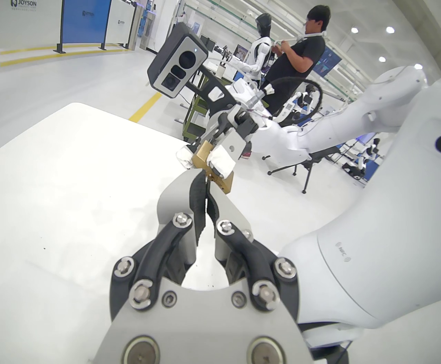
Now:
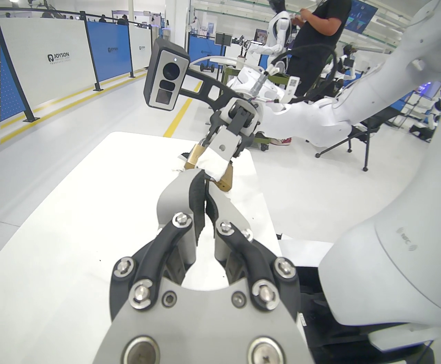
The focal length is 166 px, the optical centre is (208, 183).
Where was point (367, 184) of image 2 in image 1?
[304, 205]
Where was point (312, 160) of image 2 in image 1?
[264, 176]
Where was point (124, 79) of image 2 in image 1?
[93, 48]
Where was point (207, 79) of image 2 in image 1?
[213, 79]
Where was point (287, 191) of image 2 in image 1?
[241, 200]
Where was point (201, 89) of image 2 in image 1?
[204, 87]
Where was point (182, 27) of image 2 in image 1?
[168, 17]
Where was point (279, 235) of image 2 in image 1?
hidden
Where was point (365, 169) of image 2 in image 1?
[304, 192]
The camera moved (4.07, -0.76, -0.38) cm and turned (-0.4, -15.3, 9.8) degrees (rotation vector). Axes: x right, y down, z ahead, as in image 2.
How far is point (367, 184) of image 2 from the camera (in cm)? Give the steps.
Match in image 1: (304, 205)
Lens distortion: too large to triangulate
Depth by eye: about 183.4 cm
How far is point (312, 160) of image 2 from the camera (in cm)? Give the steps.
Match in image 1: (264, 176)
Lens distortion: small
Corrected for the turn = (264, 176) rotated by (0.4, 15.3, -9.8) degrees = (317, 159)
Disparity in x = 317 - 312 = 5 px, too small to triangulate
Depth by eye: about 205.3 cm
